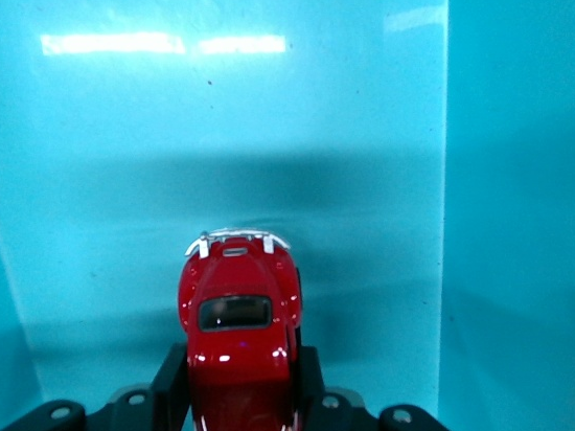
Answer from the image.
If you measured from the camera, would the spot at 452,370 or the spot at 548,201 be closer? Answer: From the camera's viewpoint, the closer of the spot at 452,370 and the spot at 548,201 is the spot at 548,201.
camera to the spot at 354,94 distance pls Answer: Relative to the camera, the spot at 354,94 sits at a depth of 0.186 m.
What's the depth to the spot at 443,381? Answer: The distance from the camera to the spot at 443,381 is 0.223 m.
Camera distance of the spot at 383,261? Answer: The range from the camera to the spot at 383,261 is 0.209 m.
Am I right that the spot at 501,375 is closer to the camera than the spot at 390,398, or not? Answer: yep
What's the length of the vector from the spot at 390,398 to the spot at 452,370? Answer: The distance separating the spot at 390,398 and the spot at 452,370 is roughly 0.041 m.
